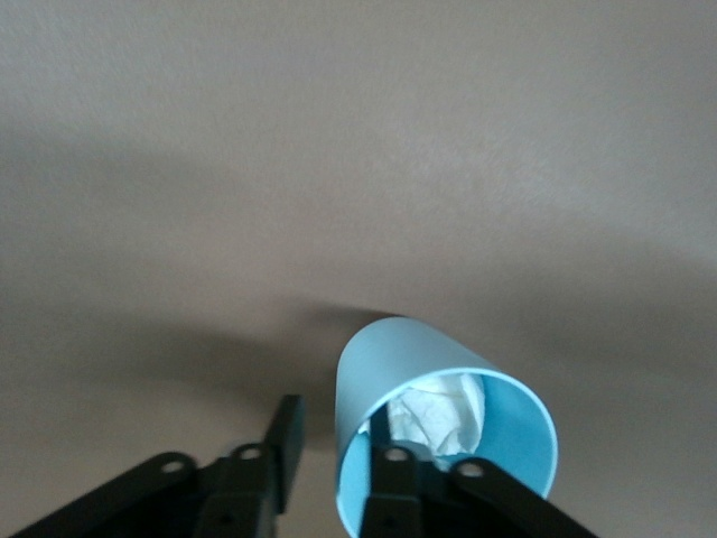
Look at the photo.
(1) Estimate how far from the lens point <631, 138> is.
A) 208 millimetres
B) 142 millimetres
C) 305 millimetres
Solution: A)
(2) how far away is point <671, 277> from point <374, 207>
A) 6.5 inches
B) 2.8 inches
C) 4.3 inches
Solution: A)
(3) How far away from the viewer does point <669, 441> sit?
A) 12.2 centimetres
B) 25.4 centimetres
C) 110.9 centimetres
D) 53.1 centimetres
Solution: B)
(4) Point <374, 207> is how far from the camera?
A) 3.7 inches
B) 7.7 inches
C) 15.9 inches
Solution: B)
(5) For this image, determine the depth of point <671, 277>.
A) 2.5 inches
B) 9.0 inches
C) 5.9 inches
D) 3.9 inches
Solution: B)
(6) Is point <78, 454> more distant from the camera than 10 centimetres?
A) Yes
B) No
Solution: A)
